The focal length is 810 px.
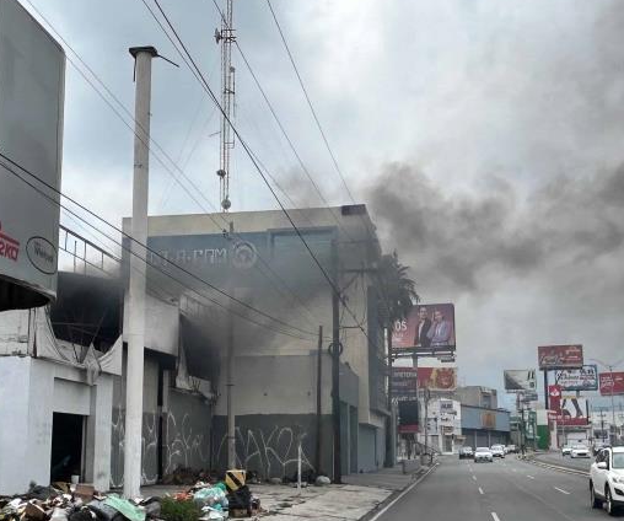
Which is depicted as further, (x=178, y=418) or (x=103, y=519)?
(x=178, y=418)

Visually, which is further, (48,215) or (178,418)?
(178,418)

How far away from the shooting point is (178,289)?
3260 cm

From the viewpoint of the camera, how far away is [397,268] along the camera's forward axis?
5027 cm

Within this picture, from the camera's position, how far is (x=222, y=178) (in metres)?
42.1

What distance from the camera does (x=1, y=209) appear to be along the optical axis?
9.21m

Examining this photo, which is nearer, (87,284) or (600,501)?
(600,501)

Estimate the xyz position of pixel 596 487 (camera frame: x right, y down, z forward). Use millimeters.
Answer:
(6545, 5224, 18831)

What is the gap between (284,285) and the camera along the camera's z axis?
38.5 m

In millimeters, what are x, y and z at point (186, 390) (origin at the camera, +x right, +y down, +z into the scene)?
(-4730, 4873, 30347)

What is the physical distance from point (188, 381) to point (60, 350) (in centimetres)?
1025

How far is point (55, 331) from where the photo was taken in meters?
26.1

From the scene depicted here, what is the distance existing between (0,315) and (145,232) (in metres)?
3.97

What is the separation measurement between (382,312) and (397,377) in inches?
399

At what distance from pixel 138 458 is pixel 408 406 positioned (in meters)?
53.8

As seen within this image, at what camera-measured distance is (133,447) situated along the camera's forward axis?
59.7ft

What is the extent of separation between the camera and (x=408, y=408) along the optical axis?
69810 millimetres

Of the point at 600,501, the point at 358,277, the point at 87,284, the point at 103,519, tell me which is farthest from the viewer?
the point at 358,277

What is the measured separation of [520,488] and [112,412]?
1387 cm

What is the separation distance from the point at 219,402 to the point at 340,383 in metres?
5.77

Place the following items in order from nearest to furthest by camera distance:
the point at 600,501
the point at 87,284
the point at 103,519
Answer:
the point at 103,519 → the point at 600,501 → the point at 87,284

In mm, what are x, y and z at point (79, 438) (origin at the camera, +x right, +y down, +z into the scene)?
(-6789, 5180, 23420)

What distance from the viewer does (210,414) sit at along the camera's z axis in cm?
3490
